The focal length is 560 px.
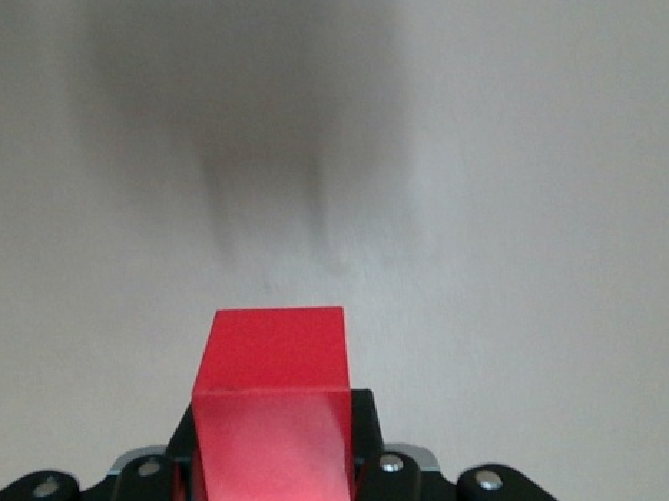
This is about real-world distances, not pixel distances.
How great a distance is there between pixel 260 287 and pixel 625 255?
0.175 meters

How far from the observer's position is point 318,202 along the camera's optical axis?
25.5 cm

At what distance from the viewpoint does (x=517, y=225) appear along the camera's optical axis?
0.262 metres

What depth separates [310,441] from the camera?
133 mm

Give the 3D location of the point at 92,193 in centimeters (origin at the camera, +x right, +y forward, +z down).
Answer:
(-11.1, 25.0, -2.6)

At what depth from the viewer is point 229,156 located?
0.813ft

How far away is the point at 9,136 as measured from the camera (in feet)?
0.793

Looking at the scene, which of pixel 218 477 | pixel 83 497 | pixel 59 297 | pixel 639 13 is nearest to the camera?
pixel 83 497

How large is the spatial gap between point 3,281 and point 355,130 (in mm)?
181

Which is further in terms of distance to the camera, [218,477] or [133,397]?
[133,397]

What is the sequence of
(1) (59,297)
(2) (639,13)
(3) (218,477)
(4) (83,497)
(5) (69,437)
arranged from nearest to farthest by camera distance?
(4) (83,497) < (3) (218,477) < (2) (639,13) < (1) (59,297) < (5) (69,437)

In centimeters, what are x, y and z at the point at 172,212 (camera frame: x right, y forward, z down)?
(-7.5, 25.4, -1.8)

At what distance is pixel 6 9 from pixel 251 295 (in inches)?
6.53

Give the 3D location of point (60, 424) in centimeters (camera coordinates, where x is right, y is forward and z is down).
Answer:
(-13.9, 28.2, 8.8)

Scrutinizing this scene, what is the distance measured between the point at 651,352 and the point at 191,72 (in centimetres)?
26.0

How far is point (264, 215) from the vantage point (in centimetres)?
25.6

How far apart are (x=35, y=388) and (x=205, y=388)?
19.2 centimetres

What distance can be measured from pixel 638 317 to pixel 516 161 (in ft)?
0.333

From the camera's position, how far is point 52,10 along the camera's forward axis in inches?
8.98

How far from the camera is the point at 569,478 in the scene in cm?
30.0

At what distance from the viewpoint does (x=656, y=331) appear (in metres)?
0.279

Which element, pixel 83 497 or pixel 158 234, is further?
pixel 158 234
